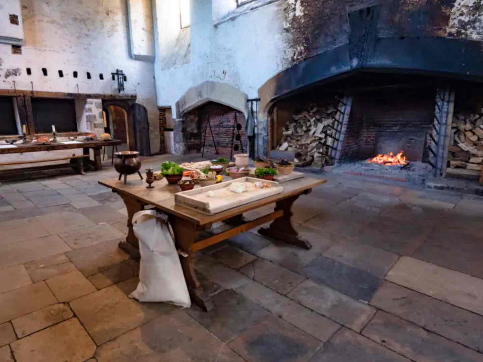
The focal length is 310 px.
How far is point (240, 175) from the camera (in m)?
2.98
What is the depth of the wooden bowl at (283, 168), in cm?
309.6
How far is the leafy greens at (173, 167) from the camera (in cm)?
286.1
